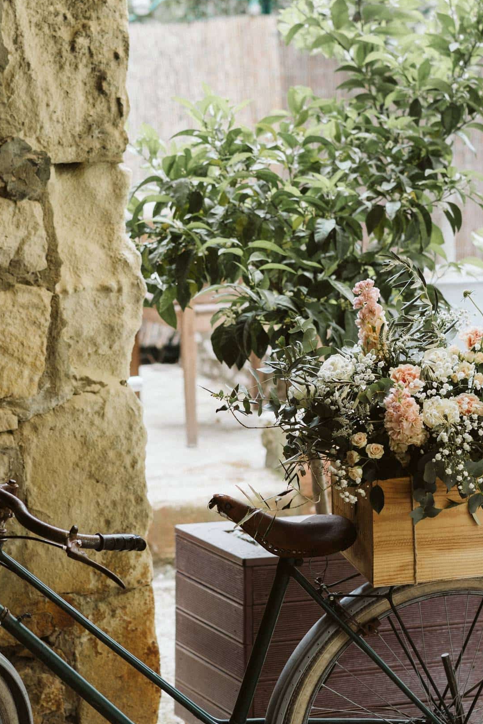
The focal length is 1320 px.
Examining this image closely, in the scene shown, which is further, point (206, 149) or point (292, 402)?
point (206, 149)

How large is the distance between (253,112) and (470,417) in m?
7.16

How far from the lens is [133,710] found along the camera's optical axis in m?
2.97

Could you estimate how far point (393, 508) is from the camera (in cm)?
231

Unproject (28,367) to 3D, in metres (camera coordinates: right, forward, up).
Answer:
(-0.46, 2.88, -0.01)

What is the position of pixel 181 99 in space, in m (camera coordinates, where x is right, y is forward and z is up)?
(-0.16, 3.56, 0.69)

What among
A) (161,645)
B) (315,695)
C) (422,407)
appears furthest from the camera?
(161,645)

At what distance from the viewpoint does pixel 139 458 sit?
9.77 feet

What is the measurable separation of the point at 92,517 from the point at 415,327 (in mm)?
927

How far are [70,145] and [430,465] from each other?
1.14 m

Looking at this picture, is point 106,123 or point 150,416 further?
point 150,416

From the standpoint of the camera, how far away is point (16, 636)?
92.6 inches

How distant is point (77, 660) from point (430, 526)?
1.00 meters

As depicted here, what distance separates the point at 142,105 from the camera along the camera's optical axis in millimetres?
9058

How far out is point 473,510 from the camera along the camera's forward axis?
2.29 m

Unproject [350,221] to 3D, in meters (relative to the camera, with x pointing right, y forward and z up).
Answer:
(0.28, 3.37, 0.36)

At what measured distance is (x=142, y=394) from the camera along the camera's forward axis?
7845mm

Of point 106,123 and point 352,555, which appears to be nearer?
point 352,555

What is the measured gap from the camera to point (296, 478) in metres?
2.42

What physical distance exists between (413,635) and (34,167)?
4.47 ft

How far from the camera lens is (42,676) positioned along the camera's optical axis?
2.89 metres

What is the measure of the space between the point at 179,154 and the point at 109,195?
54cm

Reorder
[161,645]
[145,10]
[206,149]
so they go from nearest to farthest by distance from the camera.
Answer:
[206,149] < [161,645] < [145,10]
